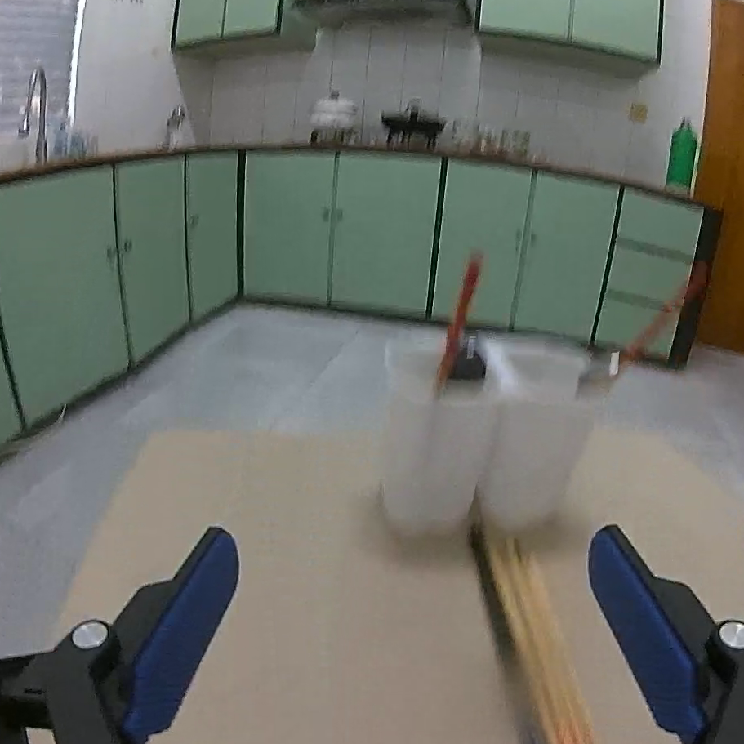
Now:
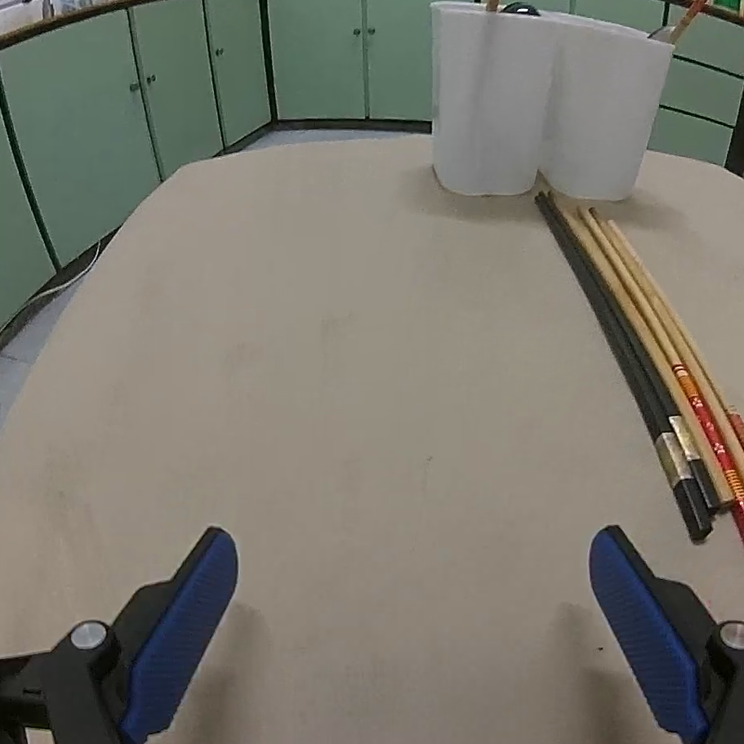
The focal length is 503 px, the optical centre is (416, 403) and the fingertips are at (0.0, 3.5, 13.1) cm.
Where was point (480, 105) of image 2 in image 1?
[424, 472]
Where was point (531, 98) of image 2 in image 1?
[470, 458]
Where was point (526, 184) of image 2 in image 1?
[463, 509]
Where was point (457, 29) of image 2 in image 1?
[407, 413]
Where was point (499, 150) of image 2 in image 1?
[439, 497]
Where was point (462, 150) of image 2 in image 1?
[407, 499]
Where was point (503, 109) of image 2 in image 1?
[444, 472]
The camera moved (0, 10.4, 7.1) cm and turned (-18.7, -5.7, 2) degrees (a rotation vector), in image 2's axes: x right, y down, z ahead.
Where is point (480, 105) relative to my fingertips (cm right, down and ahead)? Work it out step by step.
Match in image 1: (424, 472)
Lens distortion: too large to triangulate
Depth ≈ 24.8 cm
Right of the camera ≈ 3.6 cm
Down from the camera ≈ -16.9 cm
Offset = (right, down, depth) - fingertips = (3.6, -16.9, 24.8) - (0.0, 3.5, 13.1) = (3.6, -20.4, 11.7) cm
Would closing now pinch that exact spot? no
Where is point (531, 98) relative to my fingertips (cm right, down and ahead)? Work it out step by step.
Match in image 1: (470, 458)
Lens distortion: too large to triangulate
Depth ≈ 24.7 cm
Right of the camera ≈ 6.6 cm
Down from the camera ≈ -17.7 cm
Offset = (right, down, depth) - fingertips = (6.6, -17.7, 24.7) - (0.0, 3.5, 13.1) = (6.6, -21.2, 11.6) cm
Would closing now pinch that exact spot? no
